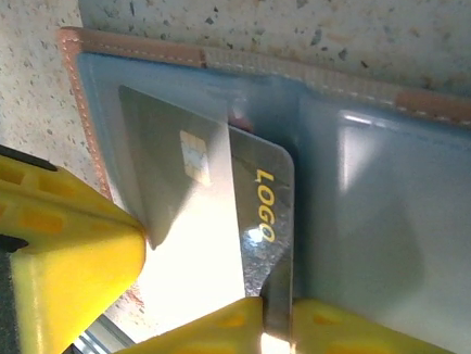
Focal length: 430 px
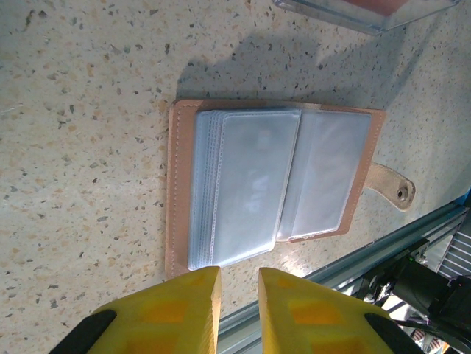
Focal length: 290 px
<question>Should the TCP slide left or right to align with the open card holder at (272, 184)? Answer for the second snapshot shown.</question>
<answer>right</answer>
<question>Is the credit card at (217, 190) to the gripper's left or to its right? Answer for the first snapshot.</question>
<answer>left</answer>
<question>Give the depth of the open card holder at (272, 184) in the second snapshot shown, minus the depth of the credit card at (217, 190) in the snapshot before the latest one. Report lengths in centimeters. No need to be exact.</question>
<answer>8</answer>
